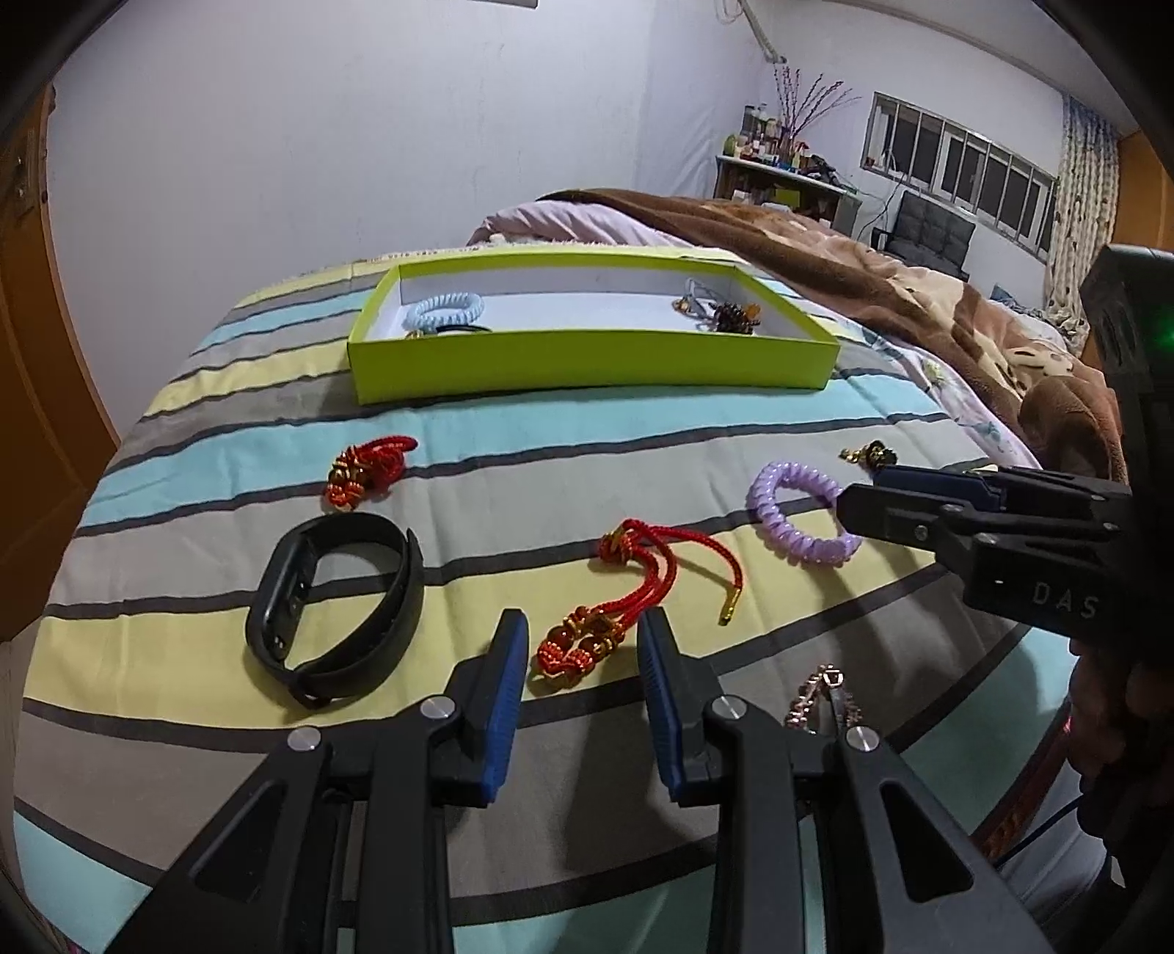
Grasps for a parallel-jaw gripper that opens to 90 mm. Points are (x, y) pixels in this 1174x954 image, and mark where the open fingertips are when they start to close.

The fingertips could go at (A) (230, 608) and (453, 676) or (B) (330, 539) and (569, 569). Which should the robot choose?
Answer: A

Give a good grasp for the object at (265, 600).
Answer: [[249, 596], [453, 620]]

